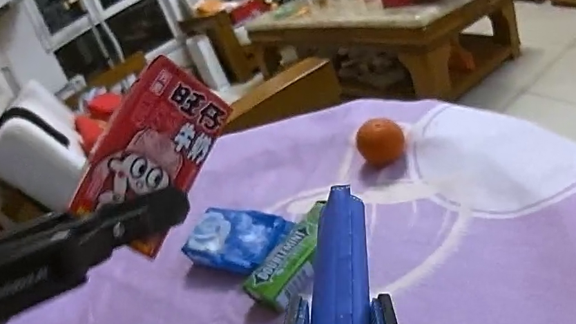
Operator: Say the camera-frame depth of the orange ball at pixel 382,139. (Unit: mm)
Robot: The depth is 333 mm.
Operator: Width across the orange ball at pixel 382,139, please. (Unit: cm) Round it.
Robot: 4 cm wide.
